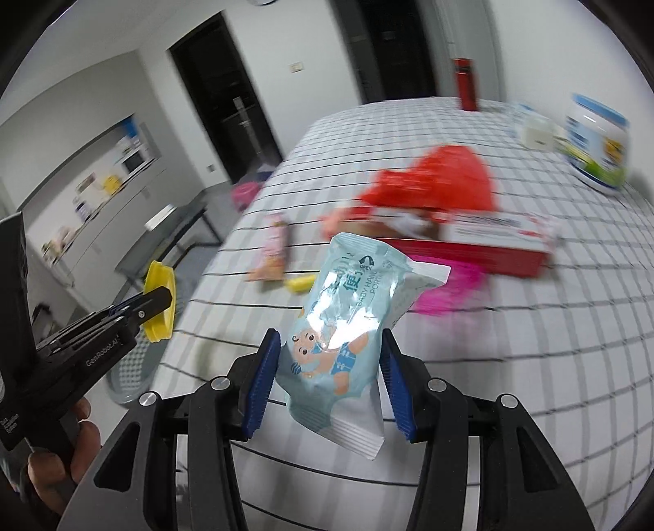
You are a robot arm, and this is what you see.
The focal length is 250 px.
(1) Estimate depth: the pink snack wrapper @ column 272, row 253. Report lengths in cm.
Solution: approx. 28.3 cm
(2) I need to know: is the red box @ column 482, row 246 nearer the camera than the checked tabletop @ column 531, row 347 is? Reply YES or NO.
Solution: NO
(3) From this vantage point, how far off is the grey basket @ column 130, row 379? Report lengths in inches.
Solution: approx. 13.8 in
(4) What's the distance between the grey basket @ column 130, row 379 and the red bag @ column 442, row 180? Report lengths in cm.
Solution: approx. 59.5 cm
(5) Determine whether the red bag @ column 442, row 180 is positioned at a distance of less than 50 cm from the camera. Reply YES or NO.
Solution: YES
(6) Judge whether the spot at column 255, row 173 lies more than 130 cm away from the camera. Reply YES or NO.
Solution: YES
